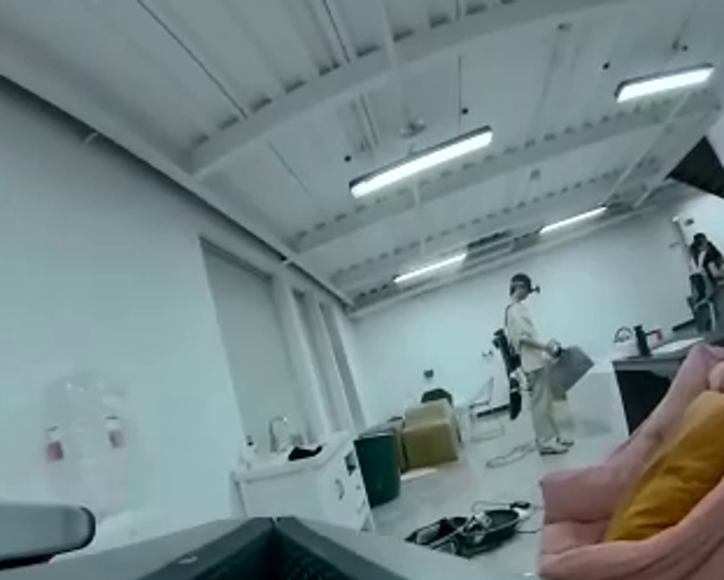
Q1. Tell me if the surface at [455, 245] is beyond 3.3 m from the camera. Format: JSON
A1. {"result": true}

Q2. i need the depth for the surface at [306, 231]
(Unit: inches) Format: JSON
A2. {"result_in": 164.1}

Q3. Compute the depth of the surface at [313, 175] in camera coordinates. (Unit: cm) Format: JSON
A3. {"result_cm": 322.3}

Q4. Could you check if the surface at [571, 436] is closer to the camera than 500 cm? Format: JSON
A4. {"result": true}

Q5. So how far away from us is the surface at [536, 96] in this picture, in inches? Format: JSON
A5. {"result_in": 122.5}

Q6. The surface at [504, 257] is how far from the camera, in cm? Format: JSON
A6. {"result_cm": 565.4}

